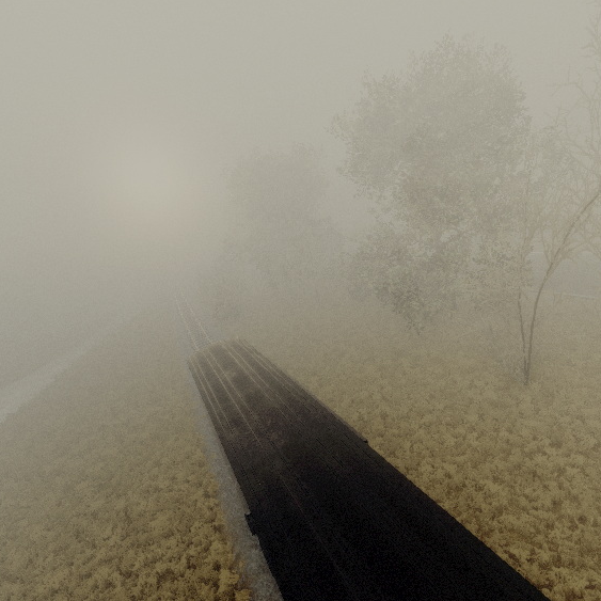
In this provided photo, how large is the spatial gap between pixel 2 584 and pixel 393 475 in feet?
60.4

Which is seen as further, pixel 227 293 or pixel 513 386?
pixel 227 293

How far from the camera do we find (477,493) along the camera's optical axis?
42.0 feet

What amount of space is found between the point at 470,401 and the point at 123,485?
63.0 ft

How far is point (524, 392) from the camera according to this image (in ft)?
56.0

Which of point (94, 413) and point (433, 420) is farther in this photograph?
point (94, 413)

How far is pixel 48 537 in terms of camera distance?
54.3 feet

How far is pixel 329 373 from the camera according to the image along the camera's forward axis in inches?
948

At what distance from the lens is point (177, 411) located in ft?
83.3

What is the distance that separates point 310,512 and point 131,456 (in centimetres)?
1852

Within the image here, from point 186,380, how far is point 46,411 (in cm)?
1509

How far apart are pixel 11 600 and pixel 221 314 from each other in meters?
30.6

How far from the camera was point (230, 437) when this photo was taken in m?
11.4

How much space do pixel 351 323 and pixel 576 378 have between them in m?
17.2

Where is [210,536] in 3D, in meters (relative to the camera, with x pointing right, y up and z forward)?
(-3.76, -9.92, 14.25)

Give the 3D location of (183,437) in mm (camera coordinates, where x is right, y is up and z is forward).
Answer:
(-7529, -8803, 21900)

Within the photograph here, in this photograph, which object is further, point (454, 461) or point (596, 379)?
point (596, 379)

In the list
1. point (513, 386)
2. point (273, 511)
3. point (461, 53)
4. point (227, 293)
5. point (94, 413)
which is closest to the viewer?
point (273, 511)

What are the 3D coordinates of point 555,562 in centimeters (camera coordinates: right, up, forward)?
(776, -797, 1021)

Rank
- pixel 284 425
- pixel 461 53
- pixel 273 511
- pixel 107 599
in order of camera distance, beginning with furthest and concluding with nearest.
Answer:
pixel 461 53
pixel 107 599
pixel 284 425
pixel 273 511

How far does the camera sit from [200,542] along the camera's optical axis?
1432cm
